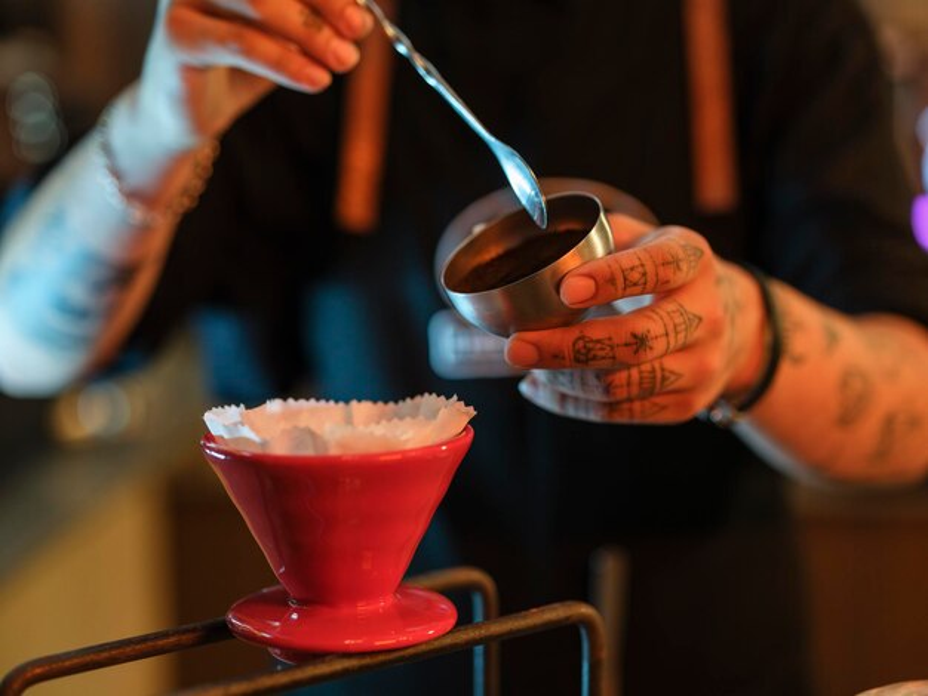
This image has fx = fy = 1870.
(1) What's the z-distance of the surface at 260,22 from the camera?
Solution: 89.3 centimetres.
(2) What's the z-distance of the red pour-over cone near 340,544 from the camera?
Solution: 71.6 centimetres.
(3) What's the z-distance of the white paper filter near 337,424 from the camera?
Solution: 73.0 centimetres.
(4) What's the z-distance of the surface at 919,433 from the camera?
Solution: 109.1 centimetres.
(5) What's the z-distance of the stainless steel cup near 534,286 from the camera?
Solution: 76.7 centimetres.
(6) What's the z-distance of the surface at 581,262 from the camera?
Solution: 77.0 centimetres.
